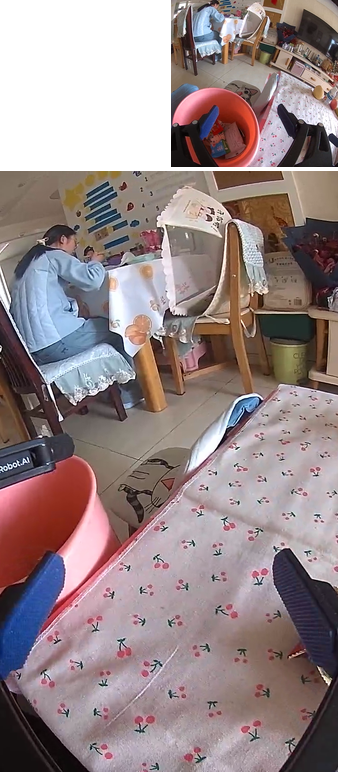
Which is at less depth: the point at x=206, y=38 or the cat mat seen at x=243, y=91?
The cat mat seen at x=243, y=91
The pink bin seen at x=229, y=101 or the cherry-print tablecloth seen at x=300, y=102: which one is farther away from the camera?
The cherry-print tablecloth
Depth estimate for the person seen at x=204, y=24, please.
0.619 m
